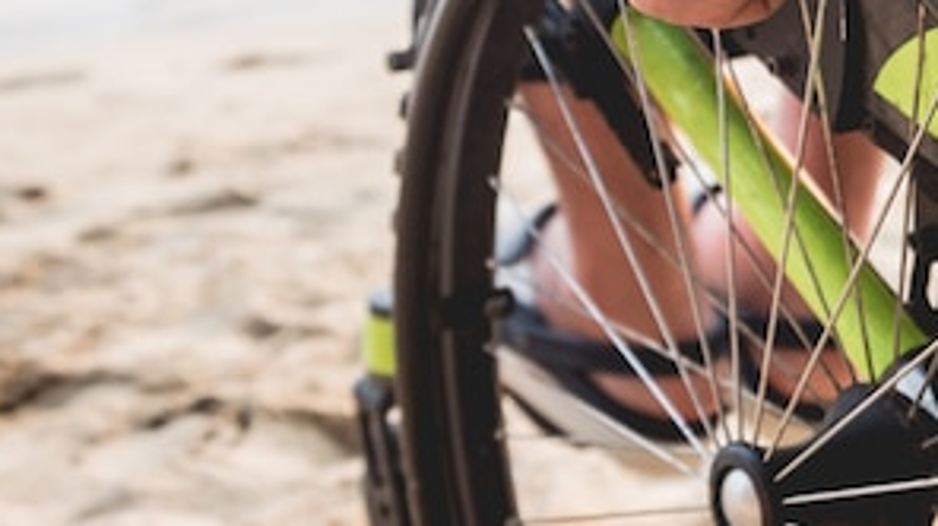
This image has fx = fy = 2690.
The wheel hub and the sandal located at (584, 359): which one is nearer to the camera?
wheel hub
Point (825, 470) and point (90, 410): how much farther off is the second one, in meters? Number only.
0.76
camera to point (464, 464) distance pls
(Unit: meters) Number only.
1.33
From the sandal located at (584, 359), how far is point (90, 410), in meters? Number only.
0.57
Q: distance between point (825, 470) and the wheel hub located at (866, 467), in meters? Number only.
0.02
